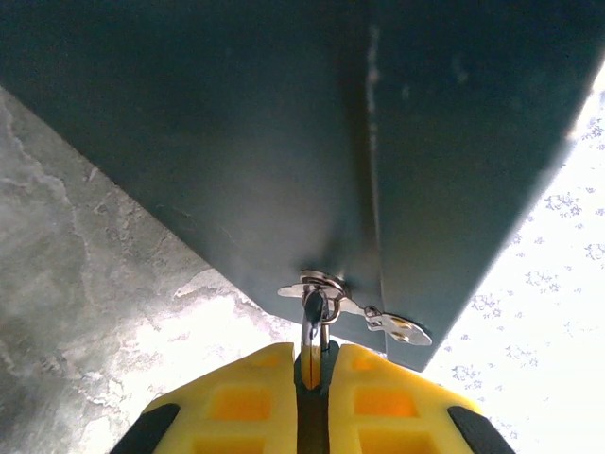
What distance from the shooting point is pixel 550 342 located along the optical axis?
1.689 ft

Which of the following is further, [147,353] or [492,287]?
[492,287]

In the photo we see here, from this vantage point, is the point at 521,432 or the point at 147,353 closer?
the point at 147,353

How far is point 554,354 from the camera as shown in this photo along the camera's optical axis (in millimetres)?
513

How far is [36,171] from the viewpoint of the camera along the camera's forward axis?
65mm

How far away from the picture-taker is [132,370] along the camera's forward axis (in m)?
0.104

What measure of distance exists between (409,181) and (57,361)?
0.082 m

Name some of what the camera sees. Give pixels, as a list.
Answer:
- padlock [312,317]

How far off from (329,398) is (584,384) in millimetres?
608

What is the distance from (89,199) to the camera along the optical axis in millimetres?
77

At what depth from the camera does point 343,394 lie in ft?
0.221

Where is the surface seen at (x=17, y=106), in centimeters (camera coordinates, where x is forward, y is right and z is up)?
(6.0, -4.6, 2.0)

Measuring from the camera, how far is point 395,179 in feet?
0.204

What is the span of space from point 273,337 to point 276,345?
4.72 inches

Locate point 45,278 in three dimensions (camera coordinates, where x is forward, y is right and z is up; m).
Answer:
(0.072, -0.050, -0.010)

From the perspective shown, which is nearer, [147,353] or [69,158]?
[69,158]

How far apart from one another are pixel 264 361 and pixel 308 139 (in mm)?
48

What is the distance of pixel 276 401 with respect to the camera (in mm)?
66
